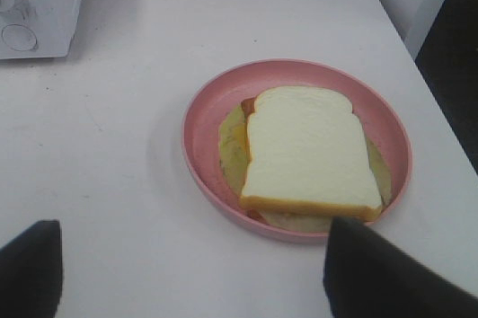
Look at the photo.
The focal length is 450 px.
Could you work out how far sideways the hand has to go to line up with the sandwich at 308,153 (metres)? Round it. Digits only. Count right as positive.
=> +0.10
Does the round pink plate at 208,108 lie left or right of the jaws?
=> right
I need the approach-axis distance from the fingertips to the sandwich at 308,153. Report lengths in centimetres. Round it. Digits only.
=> 24
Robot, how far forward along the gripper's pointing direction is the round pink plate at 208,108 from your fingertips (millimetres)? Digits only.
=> 342
